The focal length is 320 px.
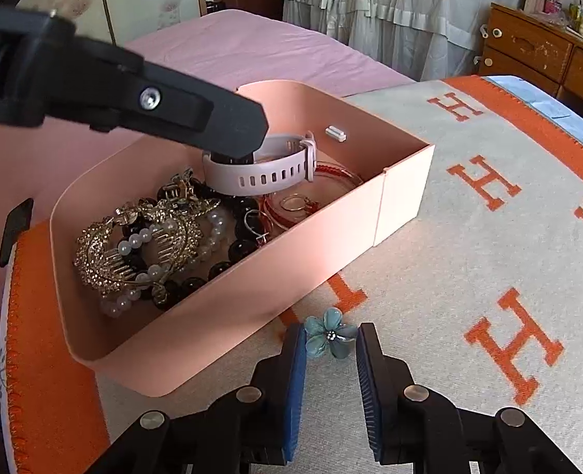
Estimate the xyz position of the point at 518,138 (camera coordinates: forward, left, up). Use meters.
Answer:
(0.227, -0.205, 0.096)

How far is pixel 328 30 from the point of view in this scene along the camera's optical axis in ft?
4.87

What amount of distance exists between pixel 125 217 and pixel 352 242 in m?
0.12

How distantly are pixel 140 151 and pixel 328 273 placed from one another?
137 millimetres

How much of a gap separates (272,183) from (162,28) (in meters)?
2.50

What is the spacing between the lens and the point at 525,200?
0.17 metres

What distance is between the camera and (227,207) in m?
0.18

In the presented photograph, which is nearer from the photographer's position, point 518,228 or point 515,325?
point 515,325

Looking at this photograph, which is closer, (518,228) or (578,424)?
(578,424)

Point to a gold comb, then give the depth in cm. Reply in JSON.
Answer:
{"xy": [97, 257], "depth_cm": 14.2}

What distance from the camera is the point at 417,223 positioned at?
0.17m

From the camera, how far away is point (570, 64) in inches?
22.72

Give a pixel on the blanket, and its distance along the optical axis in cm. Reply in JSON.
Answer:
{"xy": [549, 263], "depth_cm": 14.1}

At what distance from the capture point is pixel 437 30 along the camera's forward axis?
92.2cm

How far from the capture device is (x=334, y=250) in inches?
5.42

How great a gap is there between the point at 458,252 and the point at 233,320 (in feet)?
0.39

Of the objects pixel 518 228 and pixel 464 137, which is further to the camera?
pixel 464 137

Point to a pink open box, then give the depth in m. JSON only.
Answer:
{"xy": [232, 310], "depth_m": 0.115}

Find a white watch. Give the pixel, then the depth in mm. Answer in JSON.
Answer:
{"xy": [264, 172], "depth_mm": 145}

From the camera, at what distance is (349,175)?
7.41 inches

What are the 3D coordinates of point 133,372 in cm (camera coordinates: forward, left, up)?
(9.8, 5.9, -4.7)
